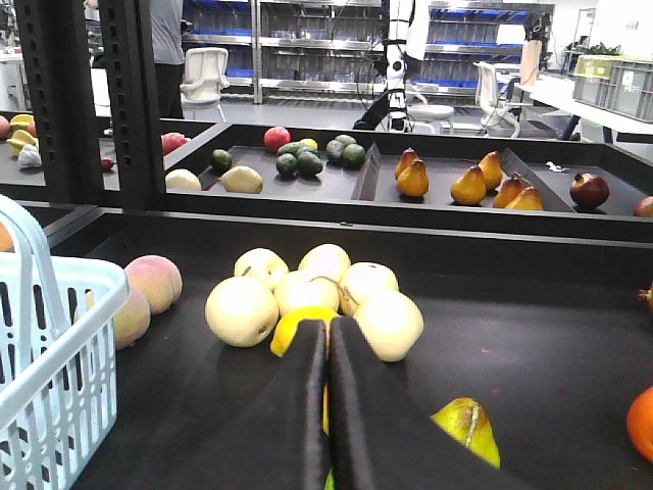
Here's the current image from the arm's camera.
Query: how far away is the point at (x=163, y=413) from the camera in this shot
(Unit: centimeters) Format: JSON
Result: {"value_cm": 49.9}
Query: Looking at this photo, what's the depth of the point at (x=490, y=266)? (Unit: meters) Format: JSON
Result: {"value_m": 0.803}
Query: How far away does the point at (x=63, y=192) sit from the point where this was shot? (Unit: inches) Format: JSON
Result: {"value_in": 34.0}
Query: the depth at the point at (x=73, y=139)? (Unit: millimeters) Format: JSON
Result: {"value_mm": 853}
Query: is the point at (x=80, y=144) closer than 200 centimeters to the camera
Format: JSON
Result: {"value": true}
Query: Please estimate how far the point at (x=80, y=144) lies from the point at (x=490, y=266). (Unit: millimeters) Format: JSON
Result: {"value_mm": 708}
